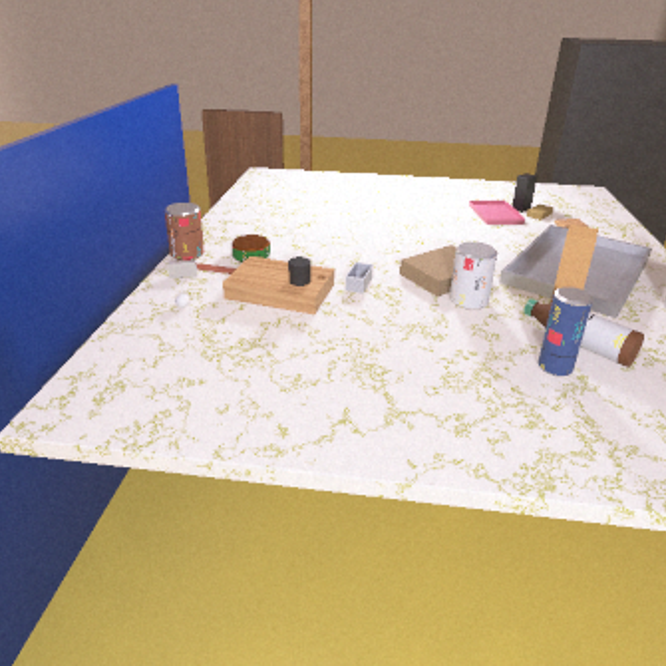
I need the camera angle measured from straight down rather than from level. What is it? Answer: 57°
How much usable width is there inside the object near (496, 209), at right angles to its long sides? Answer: 0.100 meters
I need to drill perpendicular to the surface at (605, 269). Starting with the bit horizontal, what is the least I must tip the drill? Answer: 90°
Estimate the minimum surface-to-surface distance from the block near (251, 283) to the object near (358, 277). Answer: 0.027 meters
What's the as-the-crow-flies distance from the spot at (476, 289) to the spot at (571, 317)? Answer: 0.225 meters
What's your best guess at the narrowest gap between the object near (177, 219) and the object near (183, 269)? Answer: 0.068 meters
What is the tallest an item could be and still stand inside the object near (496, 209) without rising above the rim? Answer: 0.012 meters
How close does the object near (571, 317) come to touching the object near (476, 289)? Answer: 0.166 meters
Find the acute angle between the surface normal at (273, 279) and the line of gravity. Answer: 1°
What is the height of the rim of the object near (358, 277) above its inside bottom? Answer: 0.029 meters
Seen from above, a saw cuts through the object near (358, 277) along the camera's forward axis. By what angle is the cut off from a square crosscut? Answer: 71°
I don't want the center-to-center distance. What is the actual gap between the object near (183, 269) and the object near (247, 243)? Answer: 0.096 meters
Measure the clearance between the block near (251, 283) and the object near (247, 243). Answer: 0.035 meters
